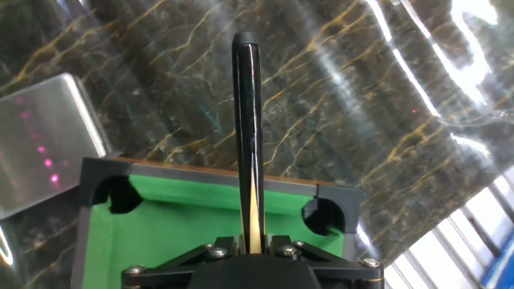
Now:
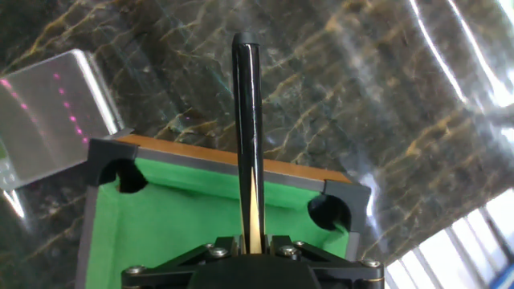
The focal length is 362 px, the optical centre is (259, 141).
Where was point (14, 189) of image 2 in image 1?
out of view
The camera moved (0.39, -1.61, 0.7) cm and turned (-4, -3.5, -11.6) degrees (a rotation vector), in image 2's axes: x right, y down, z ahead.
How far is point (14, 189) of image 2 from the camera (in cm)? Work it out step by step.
Same point in image 1: out of view, so can't triangulate
Depth by eye ≈ 36.9 cm
